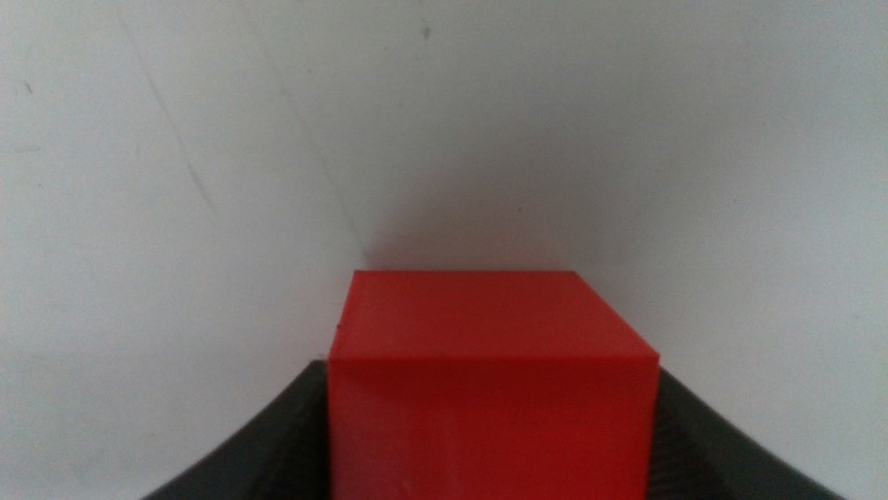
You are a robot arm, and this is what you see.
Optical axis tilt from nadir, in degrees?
approximately 15 deg
